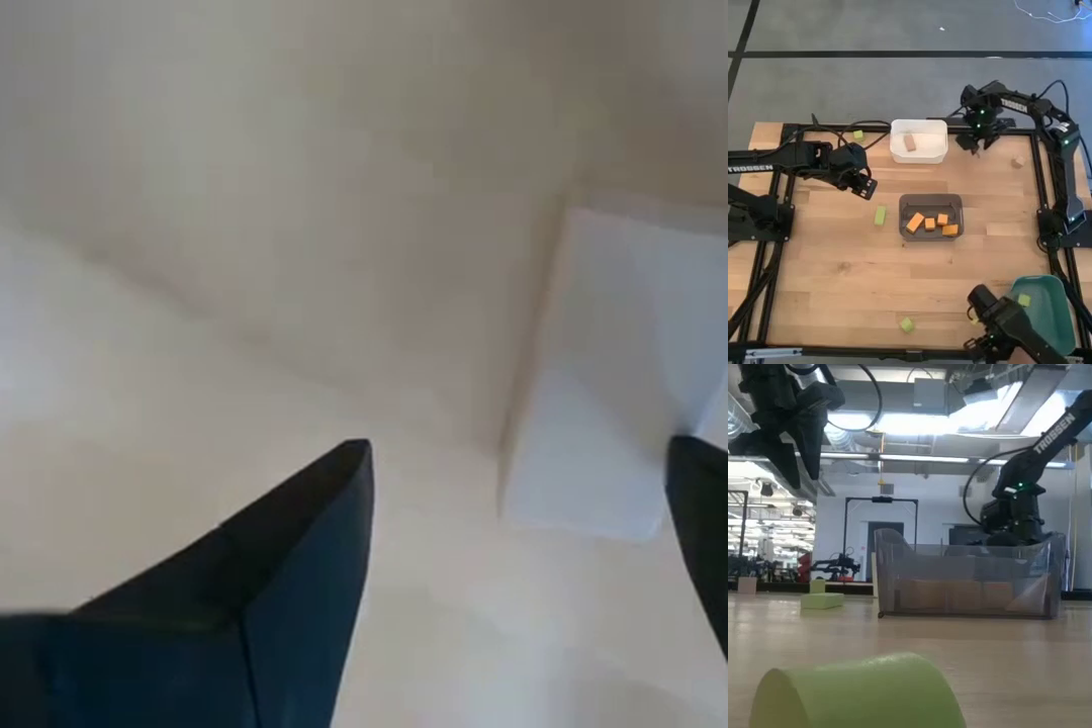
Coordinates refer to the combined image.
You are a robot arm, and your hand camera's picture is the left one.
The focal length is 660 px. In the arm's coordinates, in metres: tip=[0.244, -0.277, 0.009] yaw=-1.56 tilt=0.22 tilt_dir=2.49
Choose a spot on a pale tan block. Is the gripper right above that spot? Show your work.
Pale tan block: at (629, 384)
Going straight down, the gripper lands at: (532, 409)
Error right in the picture ≈ 0.017 m
Error up in the picture ≈ 0.007 m
Picture right, in the arm's axes = (cos(yaw), sin(yaw)) = (cos(-1.56), sin(-1.56)) = (0.011, -1.000)
Picture up, in the arm's axes = (-sin(yaw), cos(yaw)) = (1.000, 0.011)
Move = error right × picture right + error up × picture up = 0.017 × (0.011, -1.000) + 0.007 × (1.000, 0.011) = (0.007, -0.017) m
Target = tip + move = (0.244, -0.277) + (0.007, -0.017) = (0.251, -0.294) m
Length of the move = √(0.007² + (-0.017)²) = 0.018 m
Lined up (within 0.02 m)? 0.018 < 0.02, so yes
